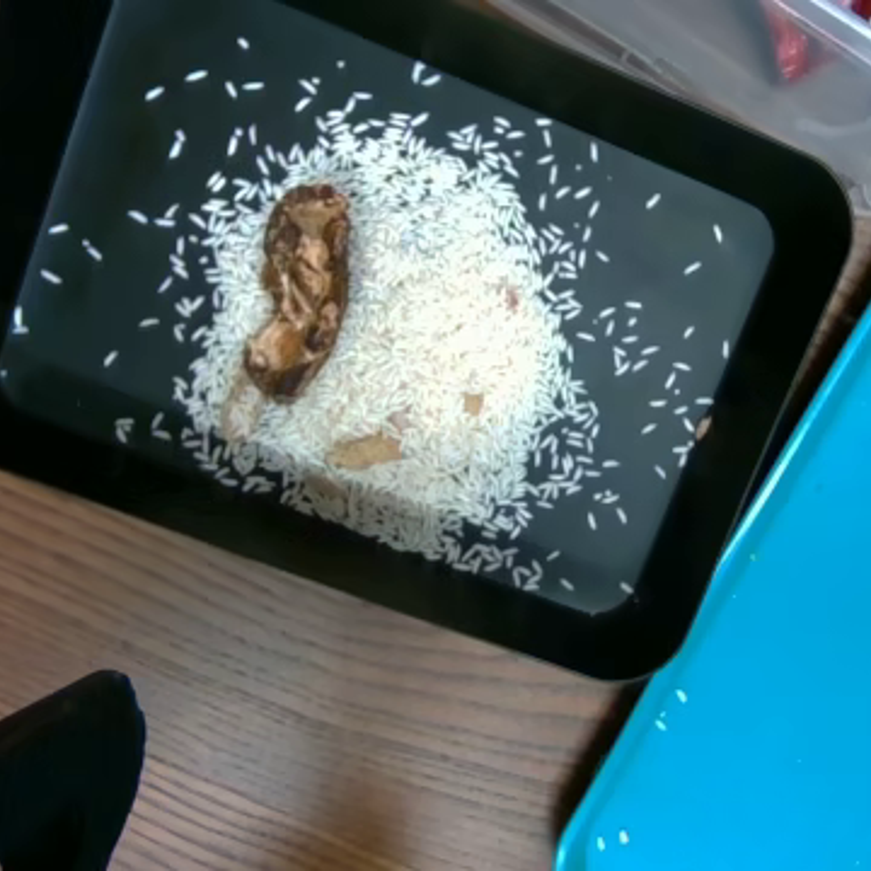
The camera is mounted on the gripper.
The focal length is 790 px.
Please check if the fingers are aligned to the small brown food scrap located at 306,257 within 0.04 m. Yes or no?
No
how far is the hand from the black tray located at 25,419 at the finger tips
Report lengths in meters.
0.258 m
How far forward must the end effector still travel before its fingertips come level with the small brown food scrap located at 306,257? Report lengths in meters.
0.184 m
